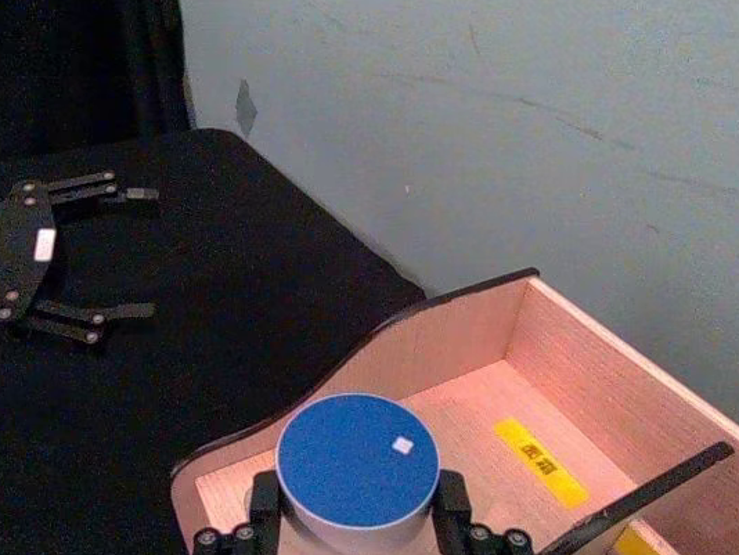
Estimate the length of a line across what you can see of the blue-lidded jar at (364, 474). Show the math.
Real size ~ 4.7 cm
Edges: (295, 414), (422, 525)
Size in pixels = sqrt((422 - 295)**2 + (525 - 414)**2) = 169 px
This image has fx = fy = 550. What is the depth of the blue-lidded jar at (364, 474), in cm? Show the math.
Depth = focal length * real size / size in pixels = 550 * 4.7 / 169 = 15.3 cm
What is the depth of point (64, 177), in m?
0.641
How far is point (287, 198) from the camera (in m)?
0.608
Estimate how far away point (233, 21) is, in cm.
64.8
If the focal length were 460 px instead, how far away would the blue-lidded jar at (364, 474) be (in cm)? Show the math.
Depth = focal length * real size / size in pixels = 460 * 4.7 / 169 = 12.8 cm
